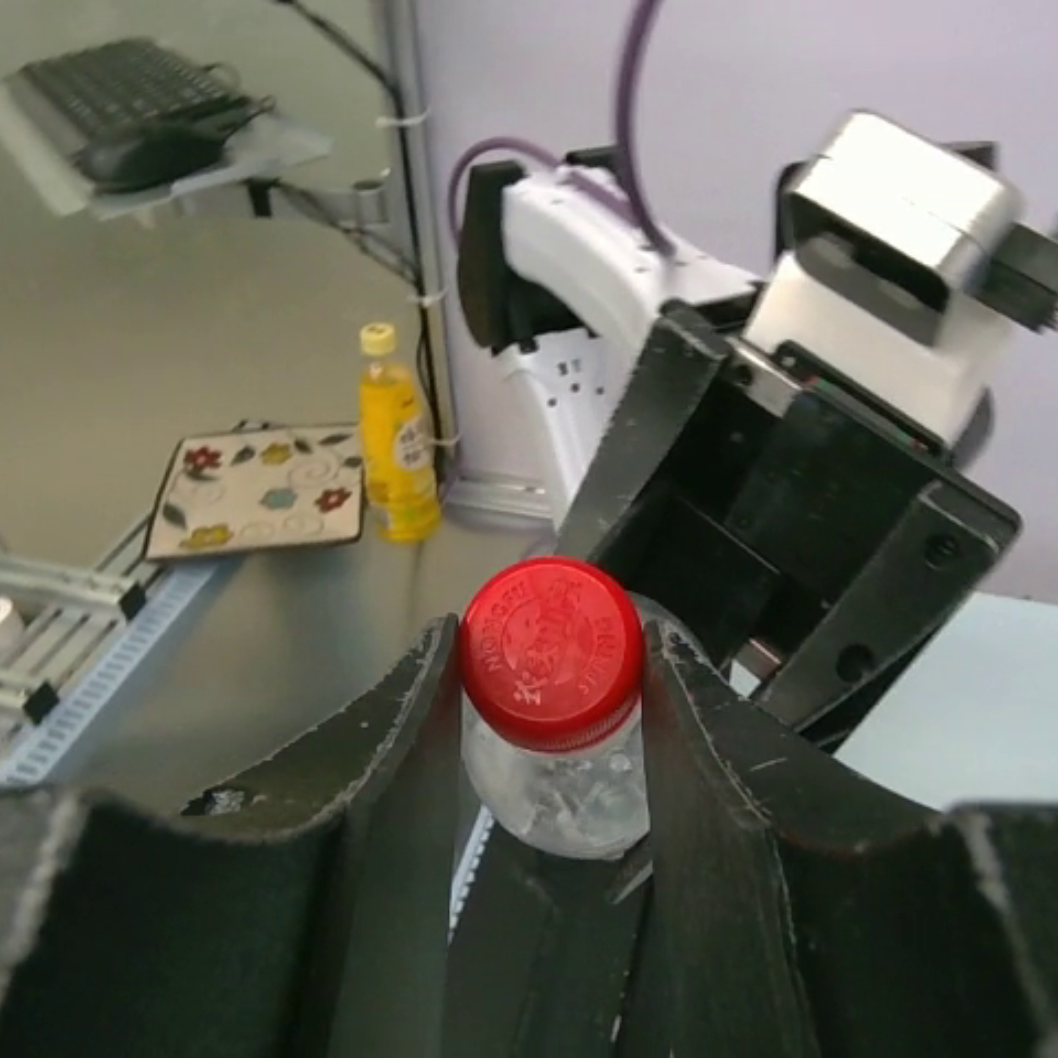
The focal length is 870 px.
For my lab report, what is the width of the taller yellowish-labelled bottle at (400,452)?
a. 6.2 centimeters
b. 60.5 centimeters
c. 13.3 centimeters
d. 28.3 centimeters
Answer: a
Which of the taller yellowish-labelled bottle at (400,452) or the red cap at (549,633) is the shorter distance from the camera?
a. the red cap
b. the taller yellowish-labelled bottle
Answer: a
